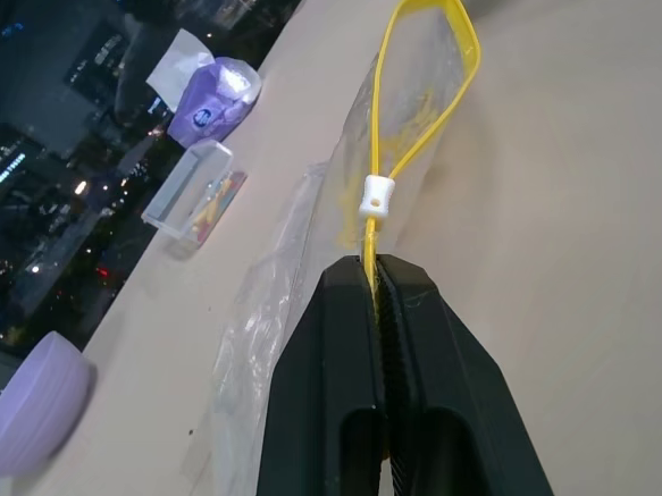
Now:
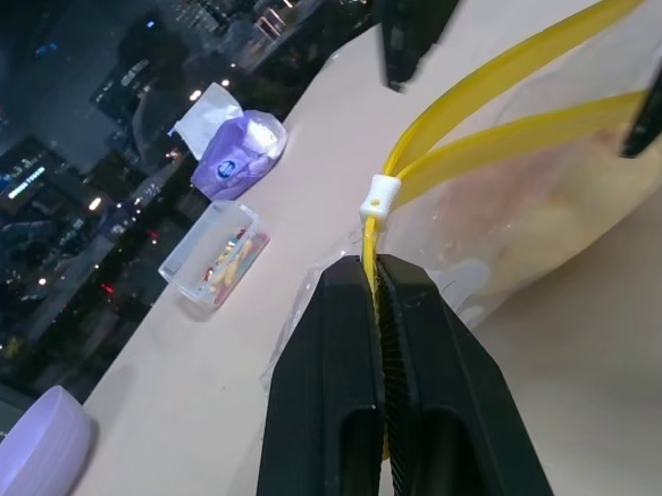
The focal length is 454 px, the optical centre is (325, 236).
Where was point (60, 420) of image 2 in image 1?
[57, 361]
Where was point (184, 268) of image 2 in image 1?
[167, 212]
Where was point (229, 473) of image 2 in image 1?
[216, 373]
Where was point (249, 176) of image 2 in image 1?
[225, 123]
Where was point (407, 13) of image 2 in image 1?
moved
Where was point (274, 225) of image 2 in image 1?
[251, 162]
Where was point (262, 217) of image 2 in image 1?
[239, 156]
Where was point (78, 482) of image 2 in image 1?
[79, 422]
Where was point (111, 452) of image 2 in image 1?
[108, 389]
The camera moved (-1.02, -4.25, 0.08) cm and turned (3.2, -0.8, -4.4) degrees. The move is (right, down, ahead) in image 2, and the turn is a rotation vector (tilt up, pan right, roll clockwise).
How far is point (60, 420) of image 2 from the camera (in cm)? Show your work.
Same point in image 1: (57, 361)
Lens distortion: small
With the camera's turn undone = (57, 361) rotated by (-3.2, 0.8, 4.4) degrees = (52, 367)
Parallax in y = 367 − 420 = -53 px
Pixels from centre = 367 − 236 = 131 px
Depth = (focal length × move down − pixels from centre × move ahead) / parallax = (454 × (-4.25) − 131 × 0.08) / (-53) = (-1929.5 − 10.48) / (-53) = -1939.98 / (-53) = 36.6 cm
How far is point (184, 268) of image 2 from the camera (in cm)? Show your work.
Same point in image 1: (167, 212)
Lens distortion: small
With the camera's turn undone = (167, 212) rotated by (-3.2, 0.8, 4.4) degrees = (176, 226)
Parallax in y = 226 − 268 = -42 px
Pixels from centre = 226 − 236 = -10 px
Depth = (focal length × move down − pixels from centre × move ahead) / parallax = (454 × (-4.25) − (-10) × 0.08) / (-42) = (-1929.5 − (-0.8)) / (-42) = -1928.7 / (-42) = 45.9 cm
